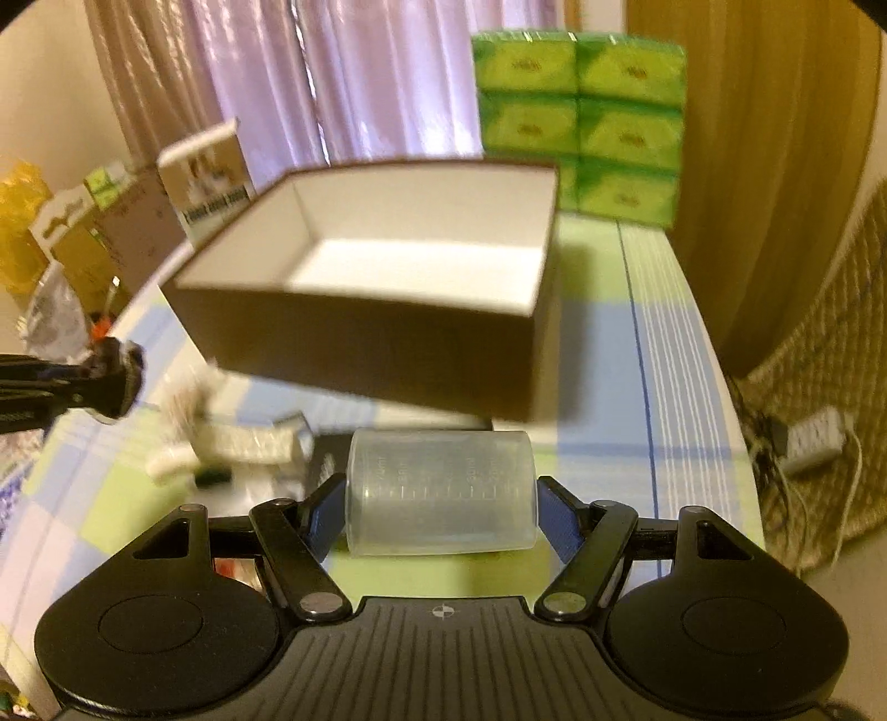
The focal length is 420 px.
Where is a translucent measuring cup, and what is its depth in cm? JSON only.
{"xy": [442, 491], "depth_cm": 13.0}
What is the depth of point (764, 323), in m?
0.673
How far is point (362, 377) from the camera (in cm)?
32.5
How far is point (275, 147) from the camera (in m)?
1.303
